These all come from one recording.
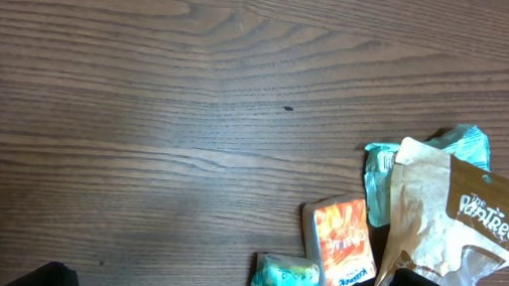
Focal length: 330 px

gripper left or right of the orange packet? left
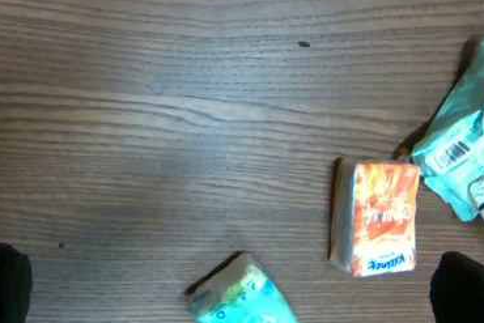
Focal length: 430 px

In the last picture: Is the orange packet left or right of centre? right
